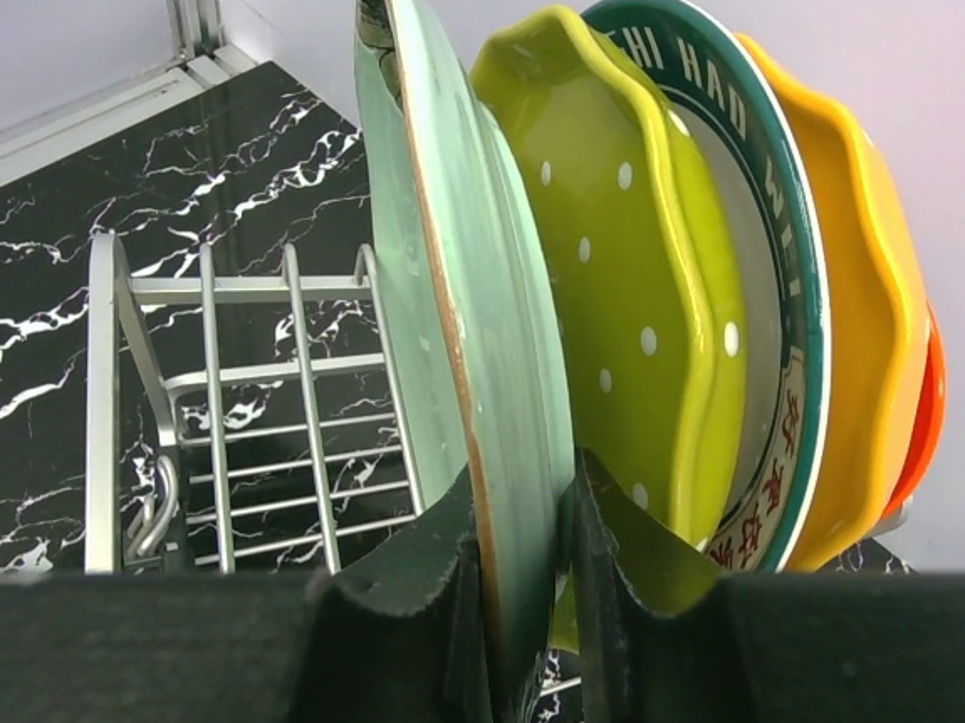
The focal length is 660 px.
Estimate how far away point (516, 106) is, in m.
0.200
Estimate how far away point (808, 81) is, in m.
0.354
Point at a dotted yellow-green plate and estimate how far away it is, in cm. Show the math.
Location: (635, 239)
Opposite edges: (558, 7), (710, 534)
Apparent size = √((710 - 558)² + (534 - 7)²) = 548 px
Physical size ≈ 13.0 cm
Distance = focal length × physical size / apparent size = 660 × 13.0 / 548 = 15.7 cm
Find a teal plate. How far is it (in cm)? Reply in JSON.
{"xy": [722, 96], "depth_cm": 15.4}
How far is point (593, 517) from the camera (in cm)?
9.9
